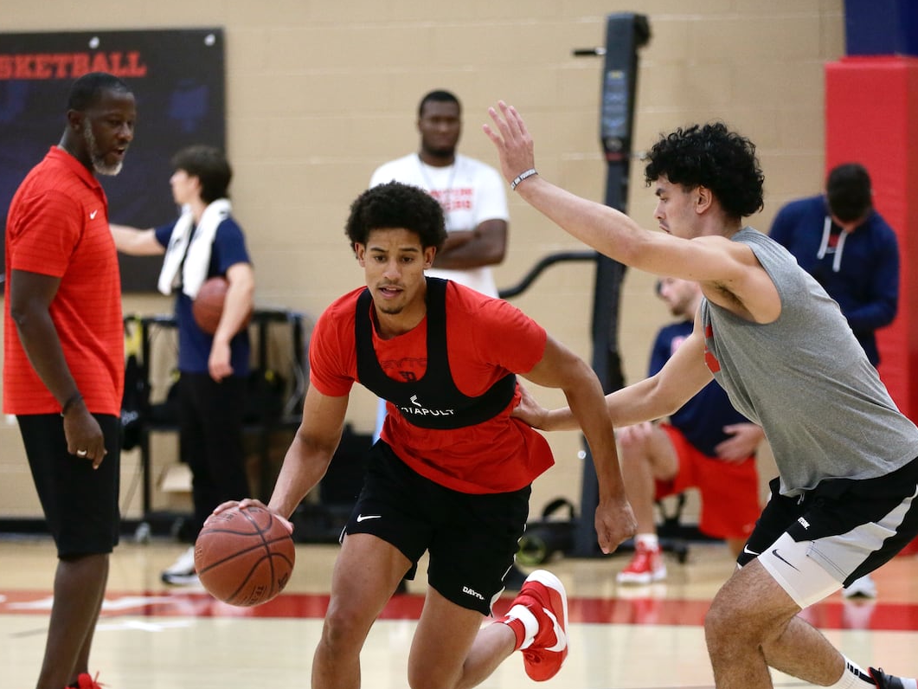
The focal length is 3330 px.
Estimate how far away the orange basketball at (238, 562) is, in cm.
669.9
